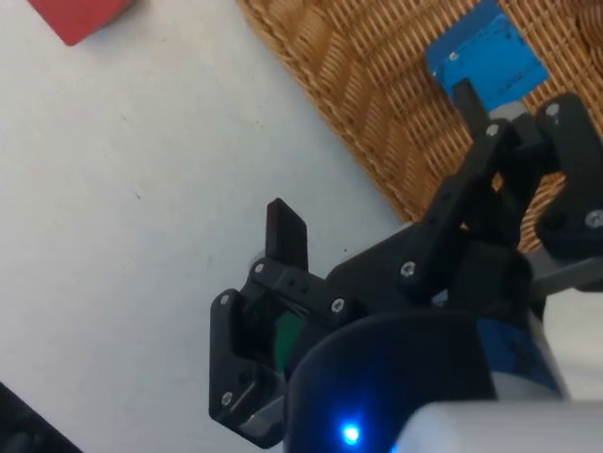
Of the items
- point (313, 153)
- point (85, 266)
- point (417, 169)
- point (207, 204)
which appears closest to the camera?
point (417, 169)

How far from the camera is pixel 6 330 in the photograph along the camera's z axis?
1.933 ft

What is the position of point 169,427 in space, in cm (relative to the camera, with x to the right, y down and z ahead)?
(-15.2, 21.7, 65.5)

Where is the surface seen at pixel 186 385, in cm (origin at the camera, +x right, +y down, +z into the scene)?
(-12.5, 15.8, 61.3)

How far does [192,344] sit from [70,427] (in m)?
0.215

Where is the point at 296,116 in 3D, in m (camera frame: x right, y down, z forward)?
(-0.005, -0.091, 0.433)

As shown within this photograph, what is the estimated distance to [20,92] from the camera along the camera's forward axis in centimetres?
44.1

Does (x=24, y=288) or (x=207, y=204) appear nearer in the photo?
(x=207, y=204)

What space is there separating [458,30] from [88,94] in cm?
27.2

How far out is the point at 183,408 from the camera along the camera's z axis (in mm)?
634

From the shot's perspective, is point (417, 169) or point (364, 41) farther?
point (417, 169)

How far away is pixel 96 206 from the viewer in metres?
0.493

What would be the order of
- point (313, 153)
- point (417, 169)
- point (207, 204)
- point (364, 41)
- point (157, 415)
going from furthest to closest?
point (157, 415) → point (207, 204) → point (313, 153) → point (417, 169) → point (364, 41)

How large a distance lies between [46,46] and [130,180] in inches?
4.57

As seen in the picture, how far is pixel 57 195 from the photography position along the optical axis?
1.610ft

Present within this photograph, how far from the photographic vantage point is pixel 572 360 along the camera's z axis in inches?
21.49

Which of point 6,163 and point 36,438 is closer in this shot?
point 6,163

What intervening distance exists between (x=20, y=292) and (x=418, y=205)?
1.288ft

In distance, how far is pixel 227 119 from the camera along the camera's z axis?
43.9cm

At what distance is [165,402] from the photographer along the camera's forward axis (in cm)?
63.0

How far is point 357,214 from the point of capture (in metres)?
0.477

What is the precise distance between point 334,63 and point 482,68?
9.2cm
